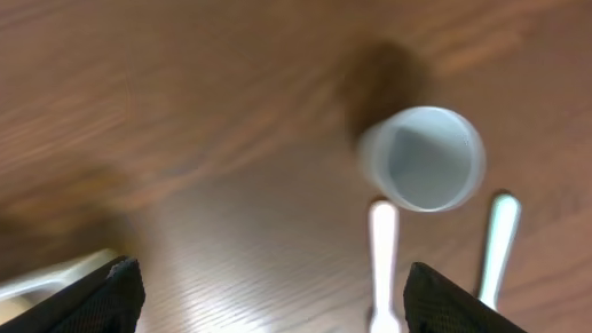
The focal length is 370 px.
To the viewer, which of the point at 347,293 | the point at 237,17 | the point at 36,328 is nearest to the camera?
the point at 36,328

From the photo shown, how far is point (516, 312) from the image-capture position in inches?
15.35

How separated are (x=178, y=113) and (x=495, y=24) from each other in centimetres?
31.1

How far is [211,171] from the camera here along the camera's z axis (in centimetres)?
33.9

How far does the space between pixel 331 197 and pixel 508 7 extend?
0.248 m

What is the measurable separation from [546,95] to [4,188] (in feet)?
1.700

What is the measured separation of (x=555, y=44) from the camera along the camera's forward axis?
37.1cm

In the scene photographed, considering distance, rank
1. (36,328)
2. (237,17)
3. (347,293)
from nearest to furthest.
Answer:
(36,328), (237,17), (347,293)

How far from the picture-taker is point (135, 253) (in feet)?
1.104

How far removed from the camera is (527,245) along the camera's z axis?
0.385 meters

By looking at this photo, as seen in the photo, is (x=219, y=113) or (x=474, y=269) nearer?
(x=219, y=113)

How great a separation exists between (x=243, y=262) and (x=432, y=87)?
243 mm

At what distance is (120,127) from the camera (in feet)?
1.065

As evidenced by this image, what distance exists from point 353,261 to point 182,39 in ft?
0.858

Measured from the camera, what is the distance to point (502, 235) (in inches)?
14.74

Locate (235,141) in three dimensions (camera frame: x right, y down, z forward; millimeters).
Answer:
(-57, -23, 340)

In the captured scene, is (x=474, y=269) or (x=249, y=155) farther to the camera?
(x=474, y=269)

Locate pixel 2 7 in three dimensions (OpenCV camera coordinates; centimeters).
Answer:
(-25.8, -14.0, 30.1)

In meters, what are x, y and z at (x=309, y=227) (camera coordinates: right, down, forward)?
(0.012, 0.057, 0.356)

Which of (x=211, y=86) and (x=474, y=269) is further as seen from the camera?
(x=474, y=269)

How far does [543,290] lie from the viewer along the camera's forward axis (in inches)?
15.41

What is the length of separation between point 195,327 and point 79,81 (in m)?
0.252

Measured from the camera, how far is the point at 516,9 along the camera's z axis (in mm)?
363
